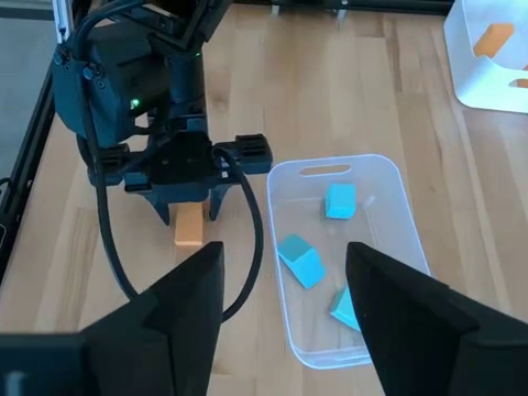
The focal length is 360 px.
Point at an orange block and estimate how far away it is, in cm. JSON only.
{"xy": [188, 218], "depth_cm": 41.5}
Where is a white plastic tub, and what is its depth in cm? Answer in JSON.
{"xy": [328, 345], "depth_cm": 37.4}
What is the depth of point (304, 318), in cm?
38.5
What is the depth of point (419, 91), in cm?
52.0
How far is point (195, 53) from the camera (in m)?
0.252
